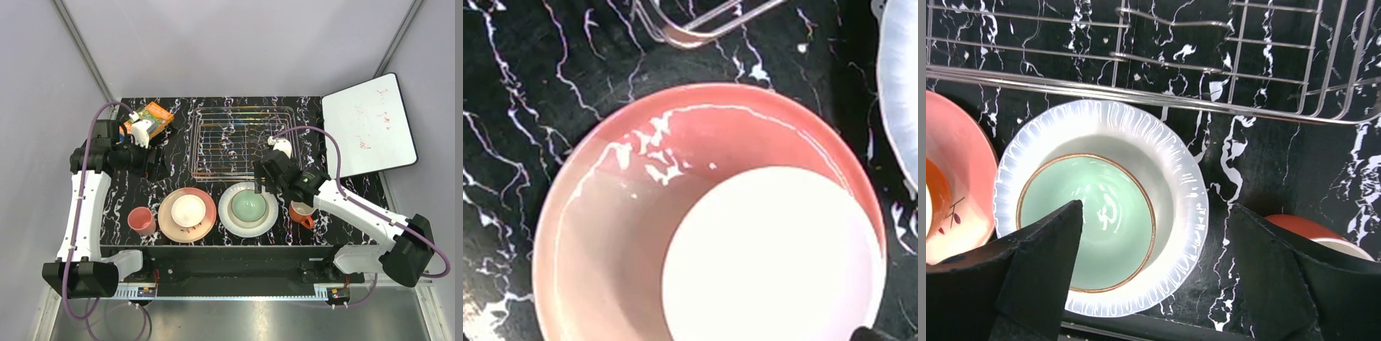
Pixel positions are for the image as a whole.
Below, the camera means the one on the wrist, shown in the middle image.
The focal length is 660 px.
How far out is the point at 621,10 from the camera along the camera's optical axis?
371mm

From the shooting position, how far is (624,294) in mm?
363

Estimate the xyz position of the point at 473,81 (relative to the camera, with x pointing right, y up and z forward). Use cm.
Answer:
(-11.5, 4.7, 35.1)

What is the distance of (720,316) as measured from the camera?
0.322 meters

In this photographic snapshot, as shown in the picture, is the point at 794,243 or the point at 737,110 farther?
the point at 737,110

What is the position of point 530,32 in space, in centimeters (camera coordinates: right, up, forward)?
(-8.6, 7.3, 35.9)

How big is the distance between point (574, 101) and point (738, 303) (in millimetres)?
141

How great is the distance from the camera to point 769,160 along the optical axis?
15.03 inches

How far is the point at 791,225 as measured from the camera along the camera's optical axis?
1.087 feet

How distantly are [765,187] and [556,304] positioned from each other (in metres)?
0.131

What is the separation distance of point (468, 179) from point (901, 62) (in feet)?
0.800

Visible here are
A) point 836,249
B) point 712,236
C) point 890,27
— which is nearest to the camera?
point 712,236

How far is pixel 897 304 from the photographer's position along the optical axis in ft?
1.354

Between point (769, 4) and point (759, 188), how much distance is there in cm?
8.7

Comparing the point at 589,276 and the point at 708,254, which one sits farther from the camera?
the point at 589,276

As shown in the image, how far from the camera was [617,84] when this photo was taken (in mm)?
370

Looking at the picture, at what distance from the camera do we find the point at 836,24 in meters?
0.402

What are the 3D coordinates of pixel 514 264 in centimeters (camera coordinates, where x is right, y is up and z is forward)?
(-9.7, -5.2, 35.5)

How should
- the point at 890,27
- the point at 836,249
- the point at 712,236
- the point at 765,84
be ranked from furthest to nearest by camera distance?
the point at 765,84 → the point at 890,27 → the point at 836,249 → the point at 712,236

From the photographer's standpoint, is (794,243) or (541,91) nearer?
(794,243)

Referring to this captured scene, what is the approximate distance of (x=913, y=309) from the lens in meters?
0.416

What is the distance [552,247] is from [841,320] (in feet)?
0.520

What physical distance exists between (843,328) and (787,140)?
0.365 ft
